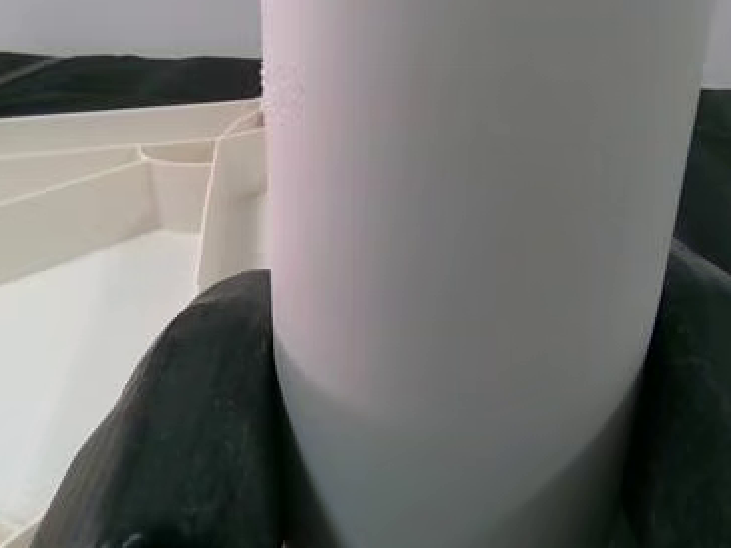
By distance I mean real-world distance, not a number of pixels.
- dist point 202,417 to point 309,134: 23 millimetres
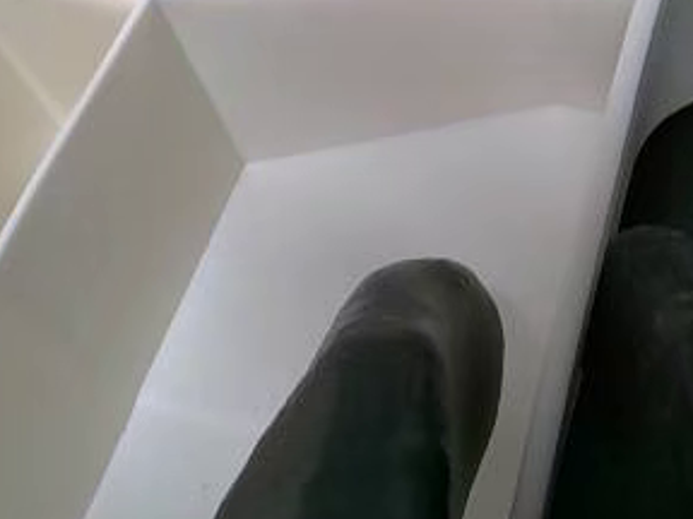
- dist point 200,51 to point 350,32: 22 millimetres
